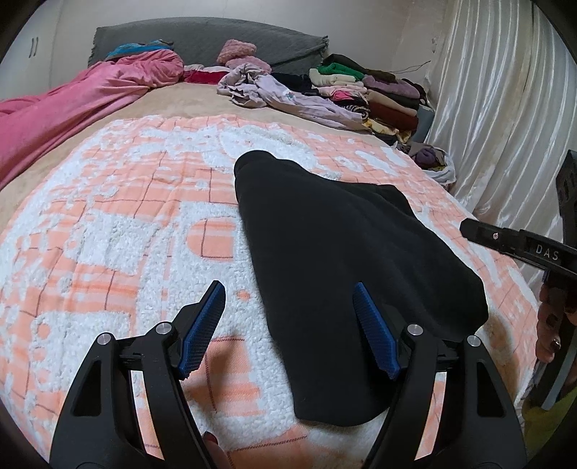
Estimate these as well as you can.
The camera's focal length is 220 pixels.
Query: Need the farther of the point at <135, 385> and the point at <152, 240> from the camera. Answer in a sentence.
Result: I'd go with the point at <152, 240>.
Query: Please tell me the depth of the point at <407, 346> as seen from the camera. Tell me briefly.
Result: Somewhere near 64 millimetres.
Query: Ranking the point at <215, 173> and the point at <326, 279> by distance from the camera, which comes out farther? Answer in a sentence.
Result: The point at <215, 173> is the farther one.
Query: From where this photo was taken, how far away is the point at <319, 70>? Tell me briefly.
Result: About 1567 millimetres from the camera.
